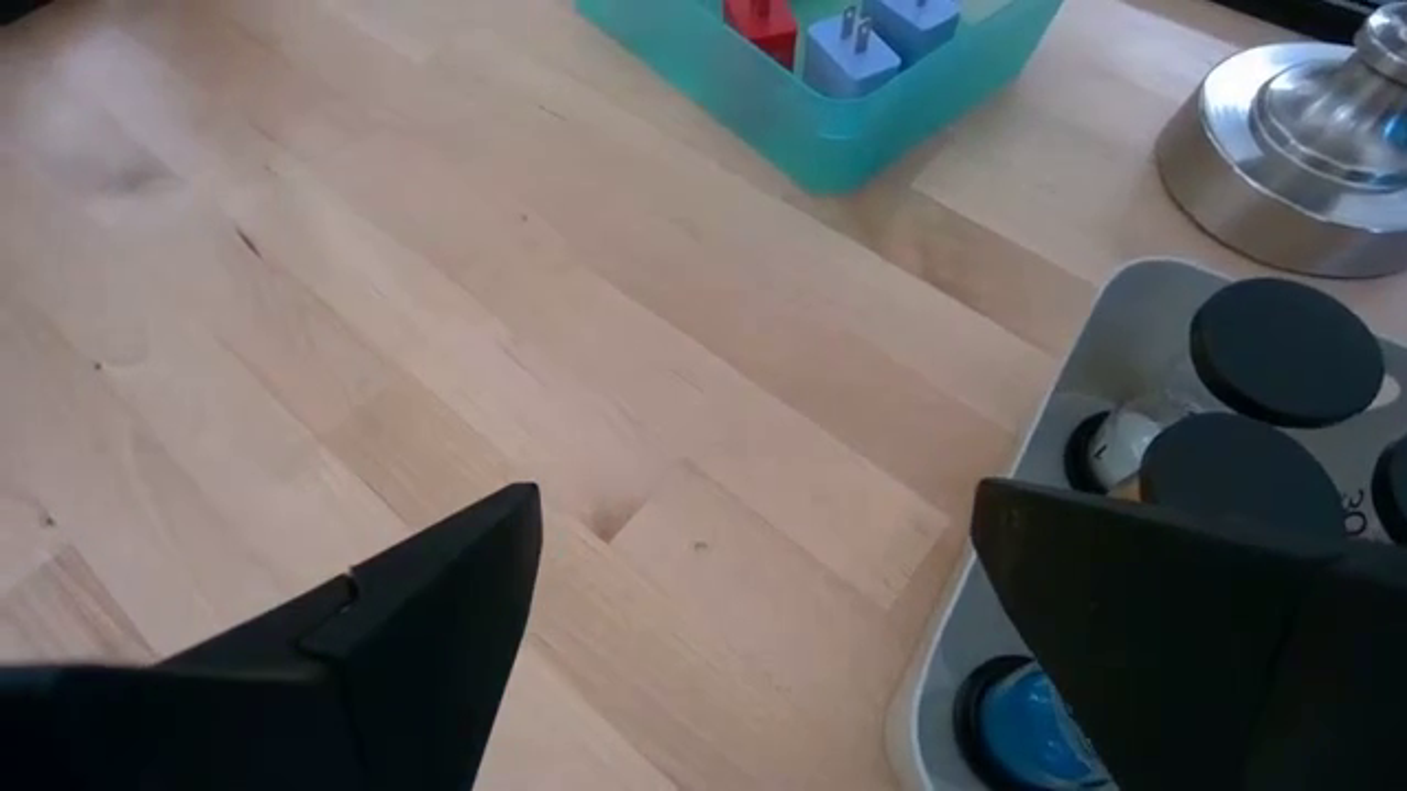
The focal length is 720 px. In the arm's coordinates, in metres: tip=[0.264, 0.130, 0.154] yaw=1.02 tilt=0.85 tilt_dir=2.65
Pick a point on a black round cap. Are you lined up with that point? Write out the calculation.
Black round cap: pixel (1287, 352)
Where the gripper would land, going straight down: (758, 666)
Gap right in the picture ≈ 0.149 m
Gap up in the picture ≈ 0.069 m
Picture right, in the arm's axes = (cos(yaw), sin(yaw)) = (cos(1.02), sin(1.02)) = (0.523, 0.852)
Picture up, in the arm's axes = (-sin(yaw), cos(yaw)) = (-0.852, 0.523)
Move = gap right × picture right + gap up × picture up = 0.149 × (0.523, 0.852) + 0.069 × (-0.852, 0.523) = (0.019, 0.163) m
Target = tip + move = (0.264, 0.130) + (0.019, 0.163) = (0.283, 0.293) m
Length of the move = √(0.019² + 0.163²) = 0.164 m
Lined up (within 0.02 m)? 0.164 ≥ 0.02, so no
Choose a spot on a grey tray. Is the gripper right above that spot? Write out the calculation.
Grey tray: pixel (1131, 341)
Where the gripper would land, going straight down: (758, 666)
Gap right in the picture ≈ 0.139 m
Gap up in the picture ≈ 0.106 m
Picture right, in the arm's axes = (cos(yaw), sin(yaw)) = (cos(1.02), sin(1.02)) = (0.523, 0.852)
Picture up, in the arm's axes = (-sin(yaw), cos(yaw)) = (-0.852, 0.523)
Move = gap right × picture right + gap up × picture up = 0.139 × (0.523, 0.852) + 0.106 × (-0.852, 0.523) = (-0.018, 0.174) m
Target = tip + move = (0.264, 0.130) + (-0.018, 0.174) = (0.246, 0.304) m
Length of the move = √((-0.018)² + 0.174²) = 0.175 m
Lined up (within 0.02 m)? 0.175 ≥ 0.02, so no
